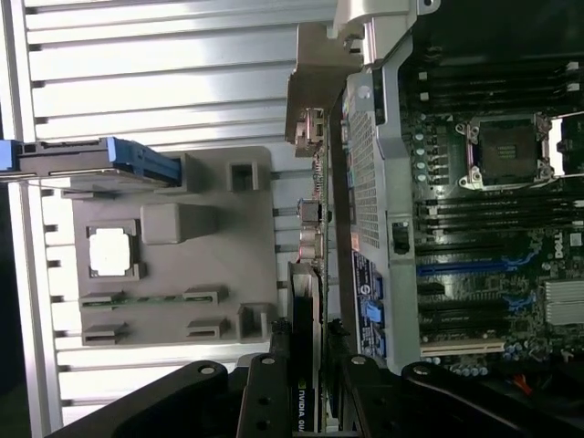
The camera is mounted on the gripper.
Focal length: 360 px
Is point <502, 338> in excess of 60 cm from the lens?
nope
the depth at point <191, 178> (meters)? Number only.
0.37
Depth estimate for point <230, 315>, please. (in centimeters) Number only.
39
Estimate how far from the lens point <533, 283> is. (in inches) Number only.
15
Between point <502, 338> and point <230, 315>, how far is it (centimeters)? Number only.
29
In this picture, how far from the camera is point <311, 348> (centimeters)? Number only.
14
